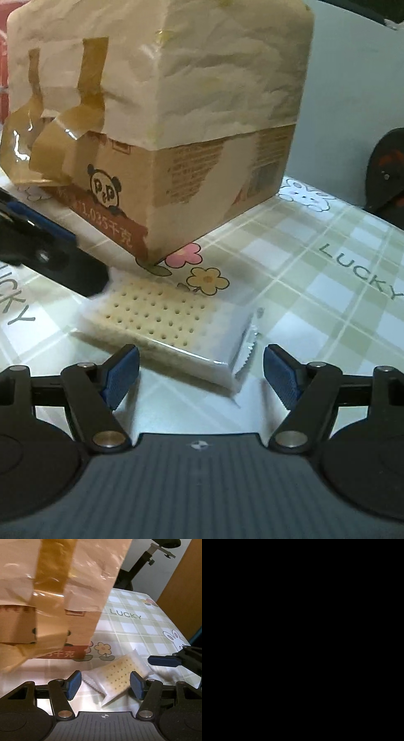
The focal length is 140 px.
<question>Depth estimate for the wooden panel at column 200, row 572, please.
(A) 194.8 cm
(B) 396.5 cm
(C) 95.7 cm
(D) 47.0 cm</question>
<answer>(D)</answer>
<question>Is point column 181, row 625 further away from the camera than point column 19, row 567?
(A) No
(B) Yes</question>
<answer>(B)</answer>
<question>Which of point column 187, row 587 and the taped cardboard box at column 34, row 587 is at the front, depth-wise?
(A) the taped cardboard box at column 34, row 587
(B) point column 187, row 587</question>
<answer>(A)</answer>
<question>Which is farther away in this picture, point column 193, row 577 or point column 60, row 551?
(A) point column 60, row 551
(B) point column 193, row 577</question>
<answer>(B)</answer>
